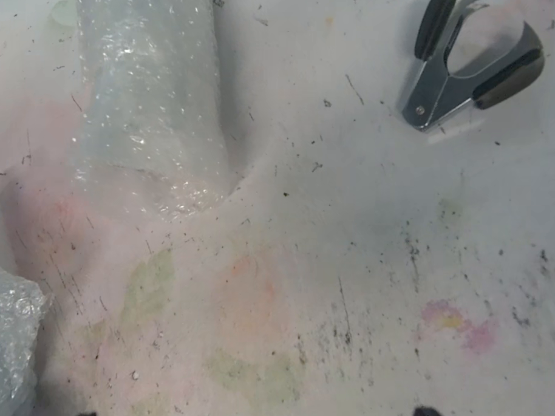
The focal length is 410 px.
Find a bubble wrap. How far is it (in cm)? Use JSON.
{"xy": [152, 137], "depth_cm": 18.6}
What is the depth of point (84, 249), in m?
0.259
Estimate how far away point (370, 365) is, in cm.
17.9
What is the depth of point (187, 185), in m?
0.209
